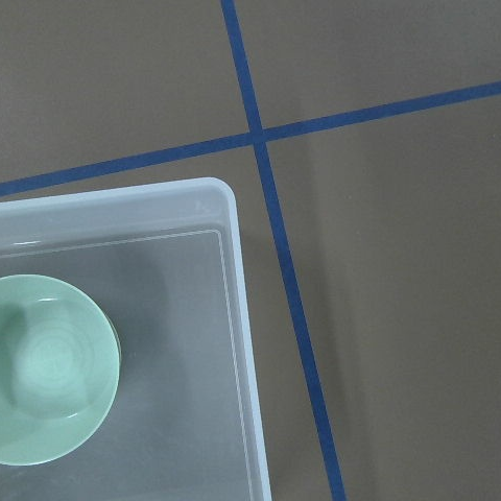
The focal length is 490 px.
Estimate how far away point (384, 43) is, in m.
0.38
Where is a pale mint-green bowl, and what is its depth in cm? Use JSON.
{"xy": [32, 349], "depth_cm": 34.8}
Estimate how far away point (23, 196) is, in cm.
36.0
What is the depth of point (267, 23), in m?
0.38
